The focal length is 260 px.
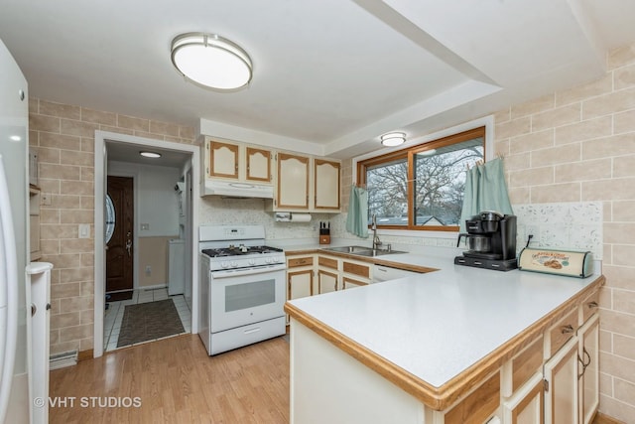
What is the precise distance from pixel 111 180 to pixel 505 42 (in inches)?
205

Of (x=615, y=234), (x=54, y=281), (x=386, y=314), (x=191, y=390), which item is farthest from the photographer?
(x=54, y=281)

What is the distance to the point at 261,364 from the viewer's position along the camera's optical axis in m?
2.19

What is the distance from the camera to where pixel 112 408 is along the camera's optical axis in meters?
1.69

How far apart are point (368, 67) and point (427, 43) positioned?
42 cm

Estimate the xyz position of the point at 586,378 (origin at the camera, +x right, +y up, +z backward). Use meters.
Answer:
(1.50, -0.93, -1.44)

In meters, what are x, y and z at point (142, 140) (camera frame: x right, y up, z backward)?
(-1.74, 0.71, -2.56)

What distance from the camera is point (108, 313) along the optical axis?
334cm

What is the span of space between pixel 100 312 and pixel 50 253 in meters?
0.66

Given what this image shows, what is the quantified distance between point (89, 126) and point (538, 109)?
3.68 m

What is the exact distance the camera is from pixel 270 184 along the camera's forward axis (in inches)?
120

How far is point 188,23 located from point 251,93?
761 millimetres

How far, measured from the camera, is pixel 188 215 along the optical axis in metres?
3.38

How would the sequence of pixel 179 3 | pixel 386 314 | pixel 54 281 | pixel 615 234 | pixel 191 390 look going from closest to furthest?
pixel 386 314 → pixel 179 3 → pixel 615 234 → pixel 191 390 → pixel 54 281

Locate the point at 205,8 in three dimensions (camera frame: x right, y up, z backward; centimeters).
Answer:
(-53, 97, -124)

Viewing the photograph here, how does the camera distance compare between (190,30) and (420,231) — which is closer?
(190,30)

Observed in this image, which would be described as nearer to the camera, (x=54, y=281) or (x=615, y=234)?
(x=615, y=234)

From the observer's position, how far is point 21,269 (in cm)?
102

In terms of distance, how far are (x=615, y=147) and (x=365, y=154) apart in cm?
216

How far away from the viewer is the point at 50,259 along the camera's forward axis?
2189 millimetres

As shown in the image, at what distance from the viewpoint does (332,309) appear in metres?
0.99

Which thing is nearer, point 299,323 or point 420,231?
point 299,323

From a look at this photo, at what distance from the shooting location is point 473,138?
7.45ft
